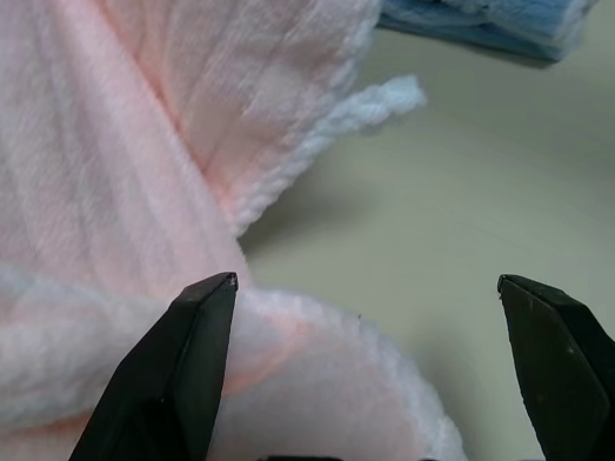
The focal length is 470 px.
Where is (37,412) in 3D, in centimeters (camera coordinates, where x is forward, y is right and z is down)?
(11.1, -6.4, 4.3)

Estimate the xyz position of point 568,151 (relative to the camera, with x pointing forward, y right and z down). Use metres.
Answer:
(0.254, 0.146, -0.044)

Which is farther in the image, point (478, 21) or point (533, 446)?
point (478, 21)

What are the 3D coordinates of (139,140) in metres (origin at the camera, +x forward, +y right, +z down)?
(0.141, -0.050, -0.027)

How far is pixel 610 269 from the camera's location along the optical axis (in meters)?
0.200

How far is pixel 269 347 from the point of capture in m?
0.134

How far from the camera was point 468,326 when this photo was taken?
7.23 inches

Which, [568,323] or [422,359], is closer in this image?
[568,323]

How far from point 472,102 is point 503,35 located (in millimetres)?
55

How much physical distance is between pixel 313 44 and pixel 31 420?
0.400 feet

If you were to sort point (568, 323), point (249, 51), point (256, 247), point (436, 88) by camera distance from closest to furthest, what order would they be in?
point (568, 323)
point (249, 51)
point (256, 247)
point (436, 88)

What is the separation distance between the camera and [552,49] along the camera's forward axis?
0.964ft

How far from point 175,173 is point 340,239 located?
9.4cm

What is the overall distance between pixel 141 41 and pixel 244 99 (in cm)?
3.6

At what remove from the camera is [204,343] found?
0.312 feet

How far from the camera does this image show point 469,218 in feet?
0.732

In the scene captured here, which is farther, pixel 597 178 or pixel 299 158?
pixel 597 178

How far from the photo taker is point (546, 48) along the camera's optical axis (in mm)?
293

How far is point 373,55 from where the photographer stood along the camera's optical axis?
329 mm

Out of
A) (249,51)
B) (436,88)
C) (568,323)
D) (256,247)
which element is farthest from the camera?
(436,88)

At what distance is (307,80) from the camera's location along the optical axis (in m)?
0.141

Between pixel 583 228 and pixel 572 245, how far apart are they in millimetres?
14
